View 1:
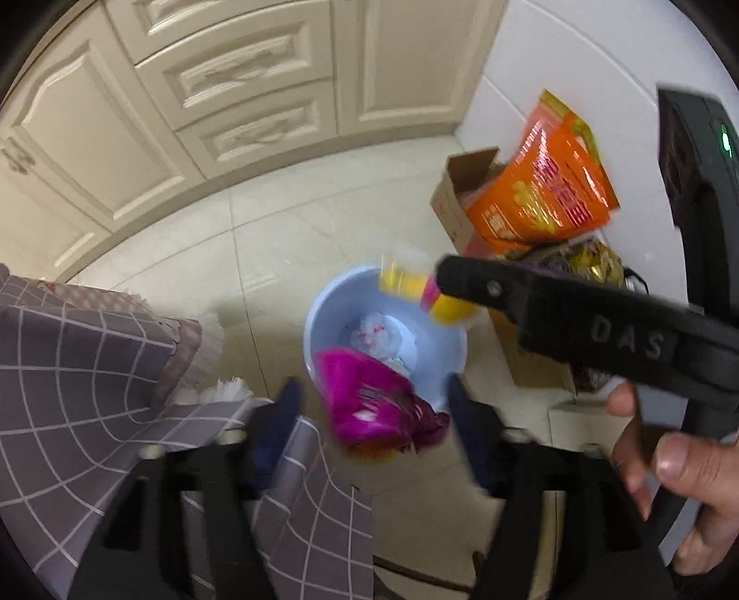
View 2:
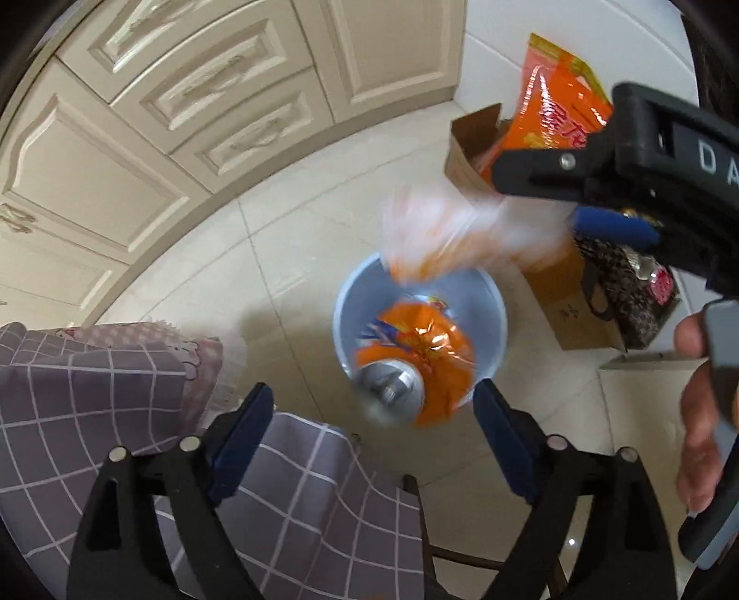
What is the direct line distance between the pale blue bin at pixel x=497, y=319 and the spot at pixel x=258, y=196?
733 mm.
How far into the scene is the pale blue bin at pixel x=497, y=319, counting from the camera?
391 mm.
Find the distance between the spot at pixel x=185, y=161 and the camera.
527 mm.
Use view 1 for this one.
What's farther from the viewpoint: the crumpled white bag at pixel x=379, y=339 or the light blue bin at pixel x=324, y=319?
The crumpled white bag.
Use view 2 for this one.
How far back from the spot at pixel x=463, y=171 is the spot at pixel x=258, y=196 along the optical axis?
199 mm.
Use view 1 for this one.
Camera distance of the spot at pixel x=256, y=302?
689 mm.
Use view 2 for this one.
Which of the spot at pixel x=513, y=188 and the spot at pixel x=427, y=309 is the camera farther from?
The spot at pixel x=427, y=309.
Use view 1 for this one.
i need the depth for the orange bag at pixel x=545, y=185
462 mm.
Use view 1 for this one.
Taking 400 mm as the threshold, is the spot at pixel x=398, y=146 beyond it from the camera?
Yes.
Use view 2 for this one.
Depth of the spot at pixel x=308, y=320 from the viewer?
685 mm.
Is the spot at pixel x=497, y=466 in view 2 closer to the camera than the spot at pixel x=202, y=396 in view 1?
No.
